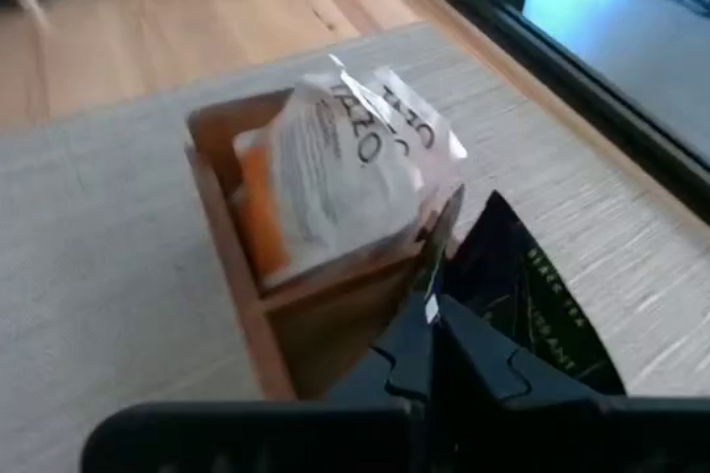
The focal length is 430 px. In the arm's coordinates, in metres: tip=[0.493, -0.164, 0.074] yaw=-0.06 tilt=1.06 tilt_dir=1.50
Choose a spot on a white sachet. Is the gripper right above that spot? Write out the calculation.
White sachet: at (351, 151)
Going straight down, the gripper lands at: (420, 411)
Offset right in the image ≈ -0.026 m
Offset up in the image ≈ 0.056 m
Image right, in the arm's axes = (cos(yaw), sin(yaw)) = (cos(-0.06), sin(-0.06)) = (0.998, -0.060)
Image up, in the arm's axes = (-sin(yaw), cos(yaw)) = (0.060, 0.998)
Move = offset right × image right + offset up × image up = -0.026 × (0.998, -0.060) + 0.056 × (0.060, 0.998) = (-0.023, 0.057) m
Target = tip + move = (0.493, -0.164) + (-0.023, 0.057) = (0.470, -0.107) m
Distance to move = √((-0.023)² + 0.057²) = 0.061 m
Lined up (within 0.02 m)? 0.061 ≥ 0.02, so no
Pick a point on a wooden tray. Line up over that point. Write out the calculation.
Wooden tray: at (251, 281)
Going straight down, the gripper lands at: (420, 411)
Offset right in the image ≈ -0.059 m
Offset up in the image ≈ 0.025 m
Image right, in the arm's axes = (cos(yaw), sin(yaw)) = (cos(-0.06), sin(-0.06)) = (0.998, -0.060)
Image up, in the arm's axes = (-sin(yaw), cos(yaw)) = (0.060, 0.998)
Move = offset right × image right + offset up × image up = -0.059 × (0.998, -0.060) + 0.025 × (0.060, 0.998) = (-0.057, 0.028) m
Target = tip + move = (0.493, -0.164) + (-0.057, 0.028) = (0.436, -0.136) m
Distance to move = √((-0.057)² + 0.028²) = 0.064 m
Already lined up (within 0.02 m)? 0.064 ≥ 0.02, so no
